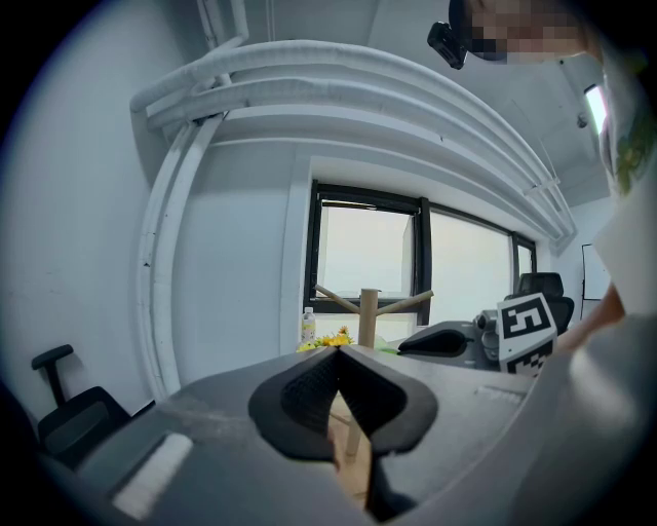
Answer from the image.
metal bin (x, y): no metal bin in view
distance camera to the mug tree (inches): 7
